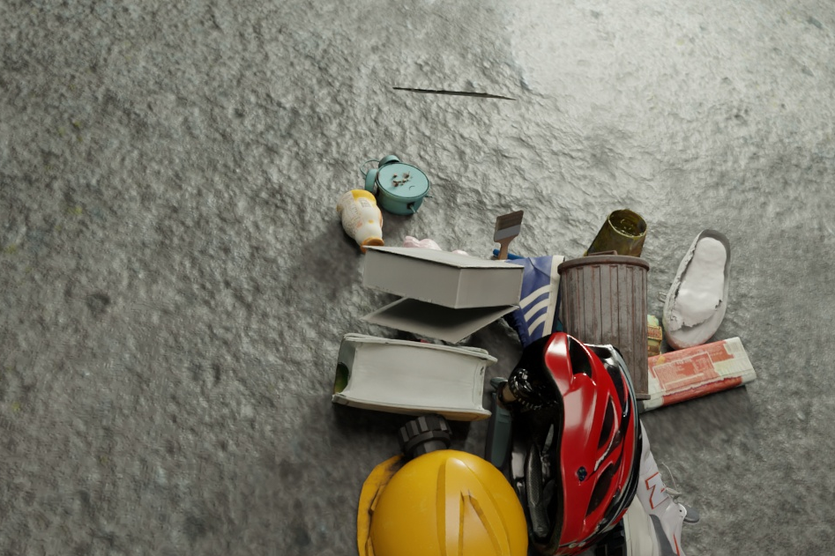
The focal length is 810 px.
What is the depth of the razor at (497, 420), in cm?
109.7
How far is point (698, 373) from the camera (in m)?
1.220
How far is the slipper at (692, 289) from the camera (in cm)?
134.7
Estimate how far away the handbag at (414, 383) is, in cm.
104.6
